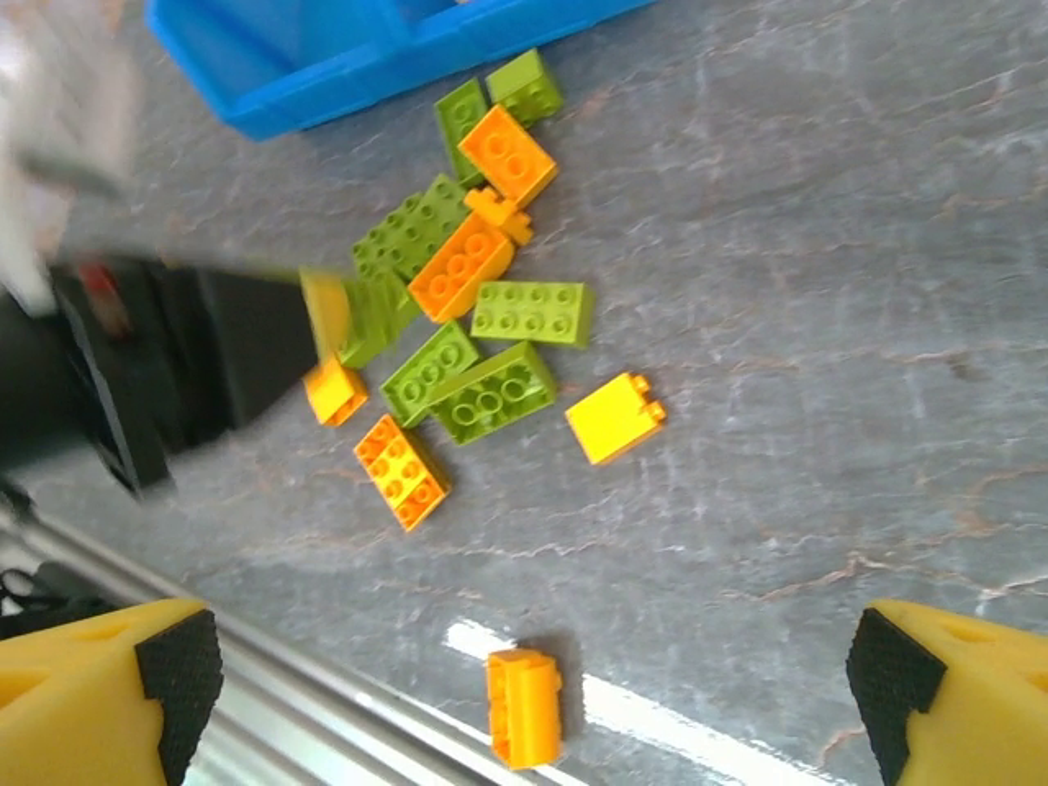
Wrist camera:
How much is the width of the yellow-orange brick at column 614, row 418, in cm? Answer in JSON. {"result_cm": 4.4}
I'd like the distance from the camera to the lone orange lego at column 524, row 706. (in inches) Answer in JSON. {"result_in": 11.9}
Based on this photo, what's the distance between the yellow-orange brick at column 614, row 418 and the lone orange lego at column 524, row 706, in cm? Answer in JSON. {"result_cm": 14.4}
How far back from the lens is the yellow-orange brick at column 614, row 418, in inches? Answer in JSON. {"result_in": 12.6}
